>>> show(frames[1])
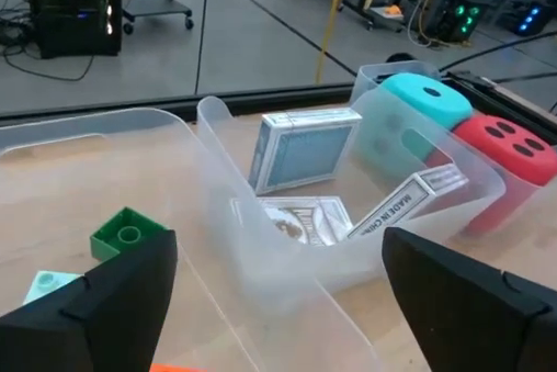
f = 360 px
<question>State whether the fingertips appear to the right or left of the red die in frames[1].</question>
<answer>left</answer>
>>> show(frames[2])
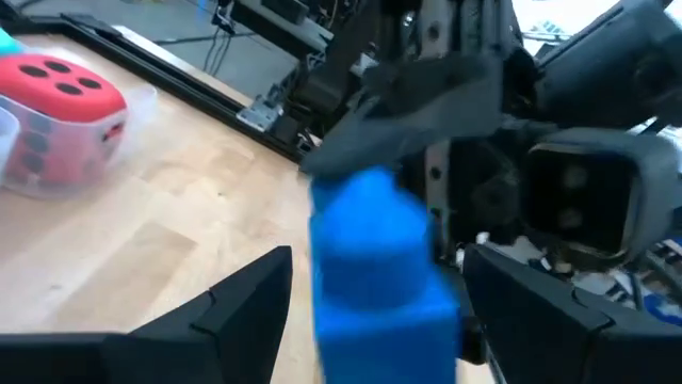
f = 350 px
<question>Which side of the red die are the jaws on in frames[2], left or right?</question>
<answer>right</answer>
